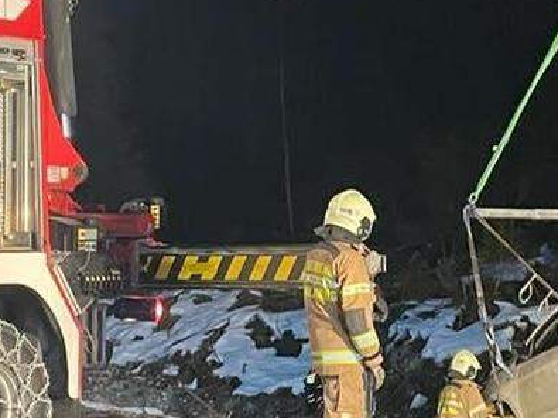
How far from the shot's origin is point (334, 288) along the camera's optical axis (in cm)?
781

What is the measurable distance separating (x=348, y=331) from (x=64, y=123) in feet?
7.97

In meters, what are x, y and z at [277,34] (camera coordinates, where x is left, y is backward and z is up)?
(0.03, -46.60, 5.92)

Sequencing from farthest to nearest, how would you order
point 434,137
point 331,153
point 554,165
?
point 331,153 → point 434,137 → point 554,165

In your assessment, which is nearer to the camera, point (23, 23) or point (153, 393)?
point (23, 23)

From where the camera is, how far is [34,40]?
8.69 meters

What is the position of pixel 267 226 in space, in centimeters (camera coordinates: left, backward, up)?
(32, -4138, -53)

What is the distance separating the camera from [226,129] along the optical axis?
4537cm

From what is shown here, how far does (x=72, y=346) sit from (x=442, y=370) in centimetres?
1210

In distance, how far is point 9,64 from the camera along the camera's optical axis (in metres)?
8.41

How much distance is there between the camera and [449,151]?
3159 cm

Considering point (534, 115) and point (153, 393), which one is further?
point (534, 115)

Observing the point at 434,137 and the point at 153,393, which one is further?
the point at 434,137

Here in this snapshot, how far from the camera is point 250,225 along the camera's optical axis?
1642 inches

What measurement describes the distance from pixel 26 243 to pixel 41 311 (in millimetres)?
430

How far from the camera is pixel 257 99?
4589 centimetres

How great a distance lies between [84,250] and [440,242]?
67.5ft

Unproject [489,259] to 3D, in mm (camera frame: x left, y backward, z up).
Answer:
(-3923, -25294, -935)

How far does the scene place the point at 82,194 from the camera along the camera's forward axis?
37610 millimetres

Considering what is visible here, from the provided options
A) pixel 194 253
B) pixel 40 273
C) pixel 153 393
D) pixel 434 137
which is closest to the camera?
pixel 40 273

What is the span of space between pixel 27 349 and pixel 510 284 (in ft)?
54.3

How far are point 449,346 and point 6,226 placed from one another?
43.8 ft

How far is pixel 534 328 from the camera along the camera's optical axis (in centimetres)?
1241
